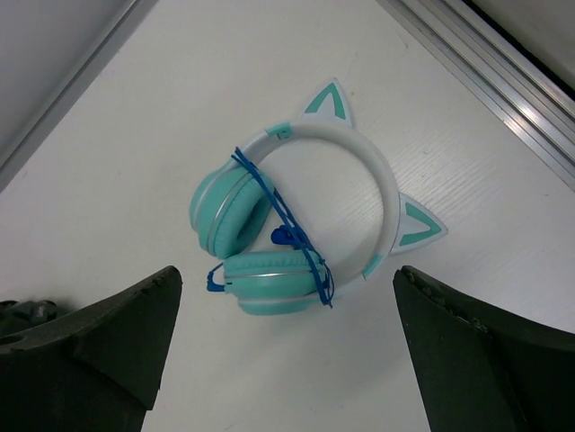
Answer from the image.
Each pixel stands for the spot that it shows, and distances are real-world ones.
d(the point at [405, 87], the point at [39, 283]): 50 centimeters
the teal headphones near [229, 211] depth (from camera): 30 centimeters
estimated depth of the point at [197, 14]: 40 centimeters
measured depth of the point at [405, 87]: 33 centimeters
the point at [84, 296] camera distance: 43 centimeters
